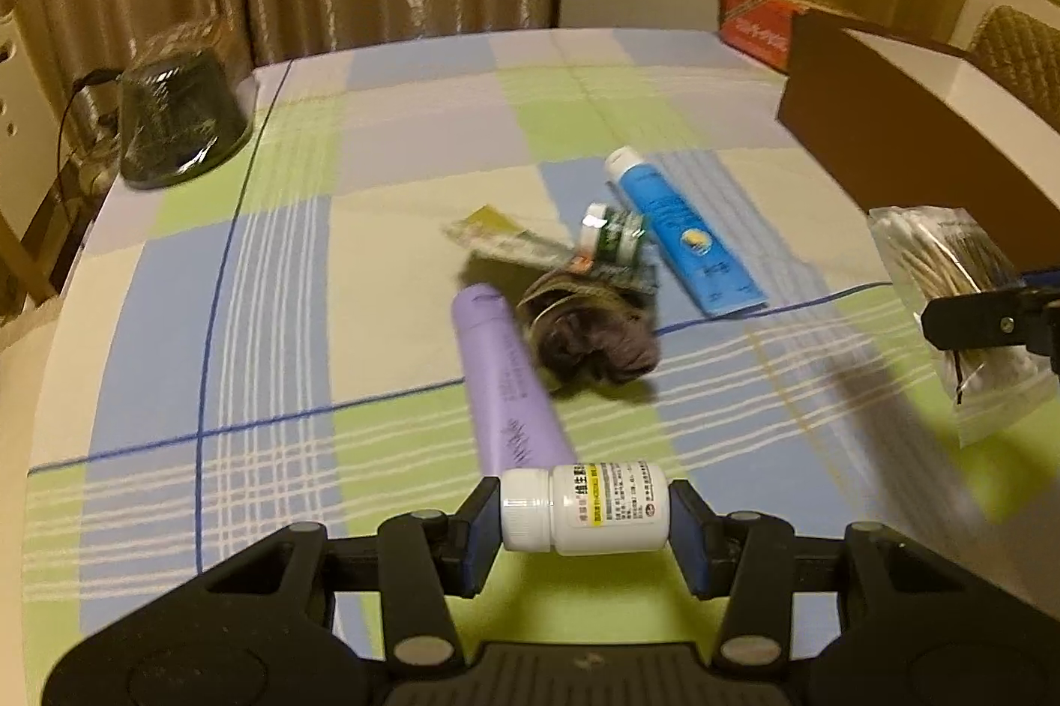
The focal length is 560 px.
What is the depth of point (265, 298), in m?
0.27
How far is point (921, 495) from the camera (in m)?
0.23
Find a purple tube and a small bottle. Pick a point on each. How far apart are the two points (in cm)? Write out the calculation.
Purple tube: pixel (518, 430), depth: about 22.4 cm
Small bottle: pixel (585, 507), depth: about 13.4 cm
Difference across the image: about 2.9 cm
Depth difference = 22.4 - 13.4 = 9.0 cm
Distance = sqrt(difference across the image^2 + depth difference^2) = sqrt(2.9^2 + 9.0^2) = 9.5 cm
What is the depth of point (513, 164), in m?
0.37
